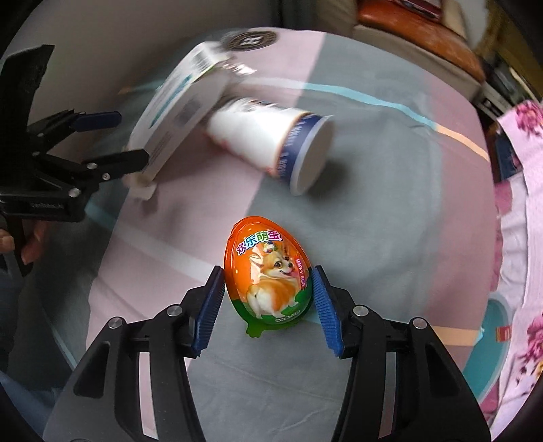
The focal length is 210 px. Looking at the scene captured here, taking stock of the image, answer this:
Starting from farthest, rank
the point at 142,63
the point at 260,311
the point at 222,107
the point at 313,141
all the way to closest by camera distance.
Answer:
the point at 142,63, the point at 222,107, the point at 313,141, the point at 260,311

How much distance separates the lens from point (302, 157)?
0.118m

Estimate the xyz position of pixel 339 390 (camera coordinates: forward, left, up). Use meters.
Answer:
(0.116, -0.056, -0.134)

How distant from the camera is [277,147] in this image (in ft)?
0.407

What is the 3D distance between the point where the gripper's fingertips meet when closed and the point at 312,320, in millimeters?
49

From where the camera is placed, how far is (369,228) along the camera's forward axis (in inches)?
5.90

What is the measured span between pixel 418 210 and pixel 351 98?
0.137 m

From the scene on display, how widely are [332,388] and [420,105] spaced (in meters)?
0.311

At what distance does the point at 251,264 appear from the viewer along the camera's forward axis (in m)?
0.103

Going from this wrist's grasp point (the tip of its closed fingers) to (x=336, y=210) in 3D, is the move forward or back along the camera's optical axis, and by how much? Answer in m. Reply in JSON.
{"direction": "forward", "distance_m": 0.028}

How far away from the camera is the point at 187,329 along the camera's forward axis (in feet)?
0.218

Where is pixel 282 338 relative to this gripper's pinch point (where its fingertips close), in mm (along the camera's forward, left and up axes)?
(7, -9, -51)

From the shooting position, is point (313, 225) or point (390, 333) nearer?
point (390, 333)

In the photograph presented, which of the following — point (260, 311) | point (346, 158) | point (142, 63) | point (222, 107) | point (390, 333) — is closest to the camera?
point (390, 333)

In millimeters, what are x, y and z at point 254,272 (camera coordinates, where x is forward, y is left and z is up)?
(101, 7, -26)

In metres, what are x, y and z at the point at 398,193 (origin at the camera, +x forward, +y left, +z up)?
(0.153, -0.112, 0.022)

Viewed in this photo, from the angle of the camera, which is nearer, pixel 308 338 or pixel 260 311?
pixel 260 311

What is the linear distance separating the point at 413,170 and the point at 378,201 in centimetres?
5.5

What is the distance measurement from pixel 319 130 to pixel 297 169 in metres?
0.028

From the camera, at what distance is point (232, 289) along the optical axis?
0.107 meters

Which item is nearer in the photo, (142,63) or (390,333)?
(390,333)

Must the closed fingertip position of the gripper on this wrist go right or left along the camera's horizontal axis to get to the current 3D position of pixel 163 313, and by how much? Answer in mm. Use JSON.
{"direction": "left", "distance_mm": 42}

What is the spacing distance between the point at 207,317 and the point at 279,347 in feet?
0.281

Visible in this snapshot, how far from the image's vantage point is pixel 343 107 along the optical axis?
0.604 ft

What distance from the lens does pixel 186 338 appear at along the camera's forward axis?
6.2 cm

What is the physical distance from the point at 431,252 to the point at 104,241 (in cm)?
32.2

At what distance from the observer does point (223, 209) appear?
0.170 m
